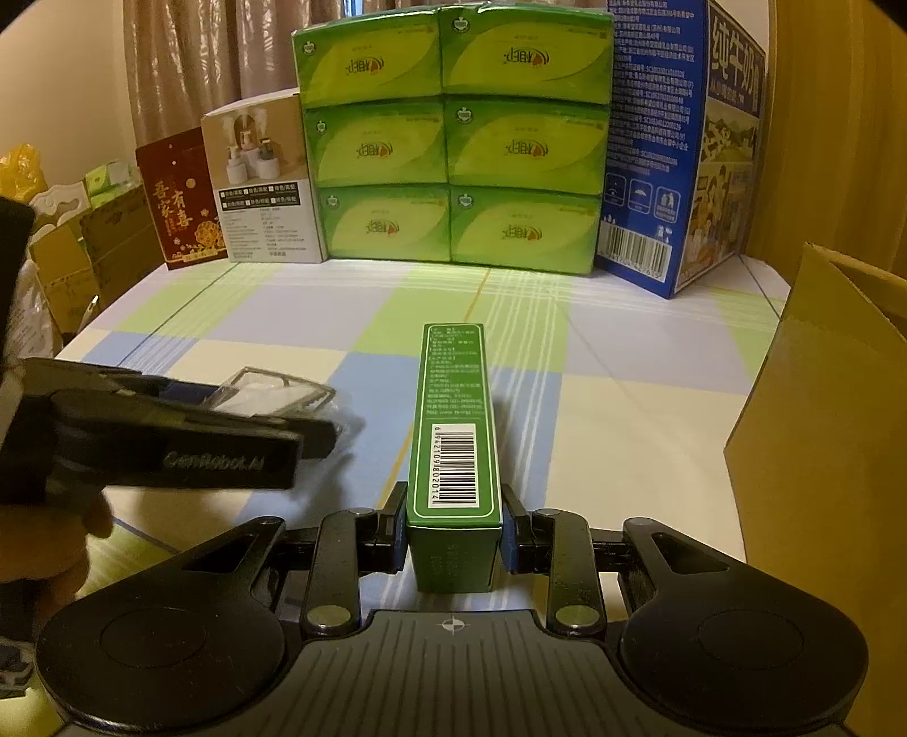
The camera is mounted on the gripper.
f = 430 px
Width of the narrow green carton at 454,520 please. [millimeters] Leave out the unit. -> 26
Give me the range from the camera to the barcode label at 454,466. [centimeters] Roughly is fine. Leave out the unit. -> 13
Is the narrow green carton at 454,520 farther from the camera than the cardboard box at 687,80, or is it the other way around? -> cardboard box
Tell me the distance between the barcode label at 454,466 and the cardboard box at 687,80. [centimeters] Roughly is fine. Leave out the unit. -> 32
